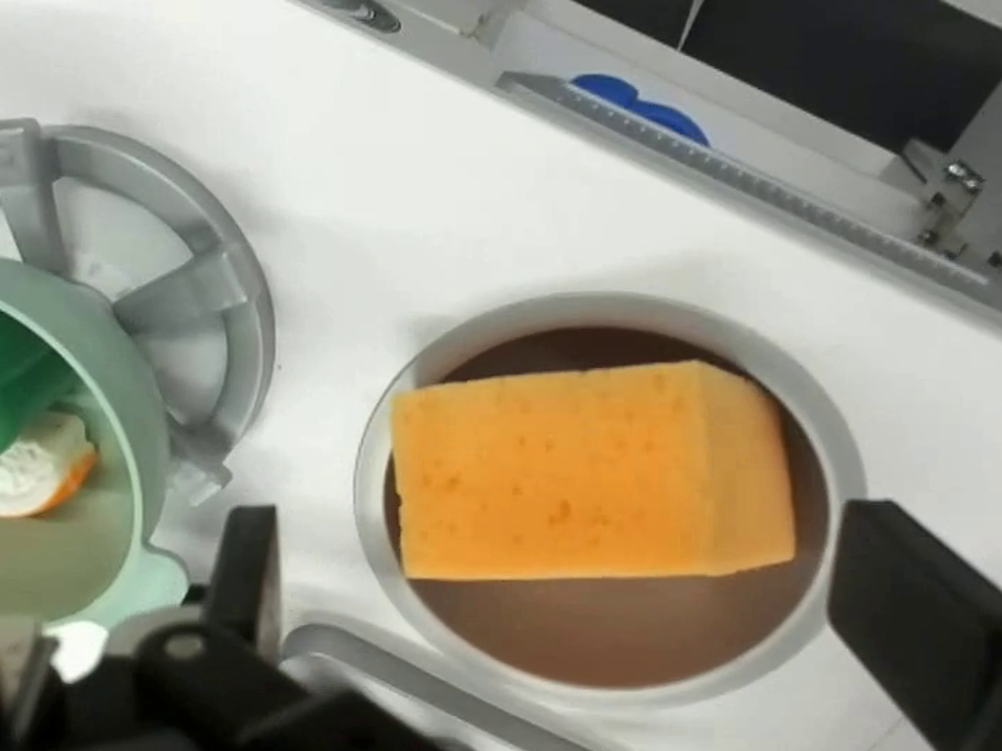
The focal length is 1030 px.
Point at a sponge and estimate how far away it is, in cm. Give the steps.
Location: (592, 473)
Opposite edges: (396, 486), (786, 463)
Size in the image = sqrt((786 - 396)^2 + (486 - 463)^2) = 391 px
Real size: about 12.0 cm
Depth = focal length * real size / size in the image = 1030 * 12.0 / 391 = 31.6 cm
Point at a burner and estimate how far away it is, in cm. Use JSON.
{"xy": [63, 196], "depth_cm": 32.7}
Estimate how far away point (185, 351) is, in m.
0.341
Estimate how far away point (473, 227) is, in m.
0.313
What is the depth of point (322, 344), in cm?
34.5
